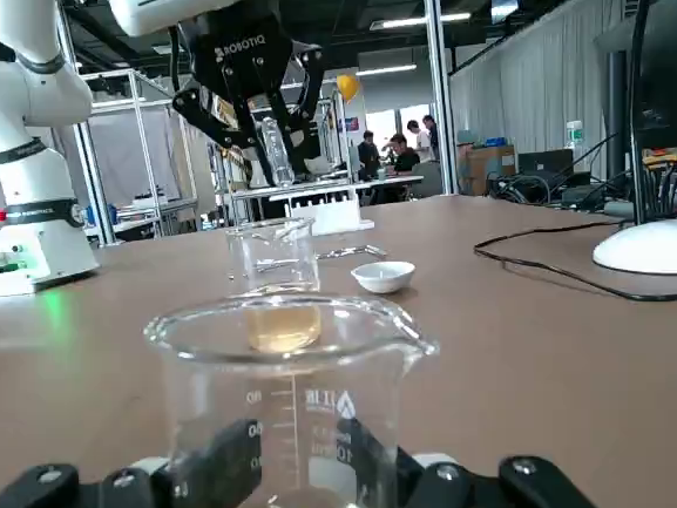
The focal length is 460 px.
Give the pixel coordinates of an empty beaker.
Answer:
(290, 390)

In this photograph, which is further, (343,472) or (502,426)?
(502,426)

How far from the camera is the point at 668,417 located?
22.1 cm

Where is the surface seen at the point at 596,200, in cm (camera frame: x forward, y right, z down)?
(96.2, 54.2, -11.3)

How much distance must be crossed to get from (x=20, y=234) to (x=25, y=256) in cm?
4.2

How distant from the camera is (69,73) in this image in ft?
2.606

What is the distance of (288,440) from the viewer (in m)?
0.111

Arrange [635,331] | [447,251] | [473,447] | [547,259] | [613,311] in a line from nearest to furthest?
[473,447] < [635,331] < [613,311] < [547,259] < [447,251]

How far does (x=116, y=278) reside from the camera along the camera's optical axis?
81.3 cm

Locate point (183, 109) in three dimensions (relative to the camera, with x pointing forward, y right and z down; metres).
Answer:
(0.370, -0.127, -0.118)

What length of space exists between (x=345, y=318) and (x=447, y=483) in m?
0.077

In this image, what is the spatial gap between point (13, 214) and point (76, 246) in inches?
4.50

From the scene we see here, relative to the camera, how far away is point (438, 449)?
217mm

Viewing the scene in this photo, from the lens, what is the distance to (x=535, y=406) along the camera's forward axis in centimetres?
24.5

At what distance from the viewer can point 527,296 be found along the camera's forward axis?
0.427m

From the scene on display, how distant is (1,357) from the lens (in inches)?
17.33

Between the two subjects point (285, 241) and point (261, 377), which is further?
point (285, 241)

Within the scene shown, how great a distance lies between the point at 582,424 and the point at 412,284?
297mm
